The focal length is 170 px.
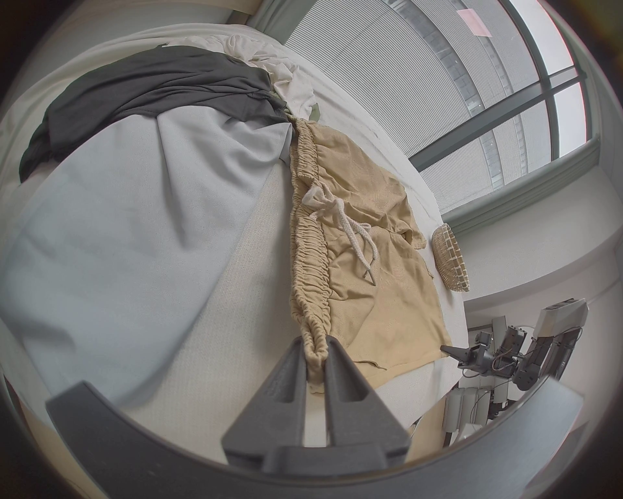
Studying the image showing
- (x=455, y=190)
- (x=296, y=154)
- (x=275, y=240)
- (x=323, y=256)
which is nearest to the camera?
(x=323, y=256)

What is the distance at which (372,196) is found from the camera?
254mm

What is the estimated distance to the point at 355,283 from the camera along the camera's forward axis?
0.475 ft

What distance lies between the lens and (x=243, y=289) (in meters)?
0.13

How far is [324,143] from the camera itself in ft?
0.69

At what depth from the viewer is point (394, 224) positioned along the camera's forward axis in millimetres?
294

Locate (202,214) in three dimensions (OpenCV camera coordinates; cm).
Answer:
(-8.4, -2.7, 11.5)

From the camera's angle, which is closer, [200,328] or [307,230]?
[200,328]

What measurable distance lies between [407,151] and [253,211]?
1.54 m

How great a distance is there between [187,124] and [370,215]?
0.795 ft

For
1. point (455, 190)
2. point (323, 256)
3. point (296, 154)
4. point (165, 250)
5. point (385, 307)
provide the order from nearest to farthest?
point (165, 250) → point (323, 256) → point (296, 154) → point (385, 307) → point (455, 190)

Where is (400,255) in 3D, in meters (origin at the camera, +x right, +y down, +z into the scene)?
(0.166, 0.011, 0.289)

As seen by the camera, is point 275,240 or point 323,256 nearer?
point 323,256

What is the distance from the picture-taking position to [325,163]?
0.20 m

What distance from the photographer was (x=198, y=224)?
113mm

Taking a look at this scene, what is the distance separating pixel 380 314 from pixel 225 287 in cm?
18.5

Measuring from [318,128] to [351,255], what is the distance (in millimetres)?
194

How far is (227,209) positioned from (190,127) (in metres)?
0.09

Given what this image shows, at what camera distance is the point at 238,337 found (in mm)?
114

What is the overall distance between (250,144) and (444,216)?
77.92 inches

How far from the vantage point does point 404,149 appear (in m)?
1.16

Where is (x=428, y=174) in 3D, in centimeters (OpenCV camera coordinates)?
(101.9, -65.8, 120.0)

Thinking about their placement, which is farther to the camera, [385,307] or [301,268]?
[385,307]
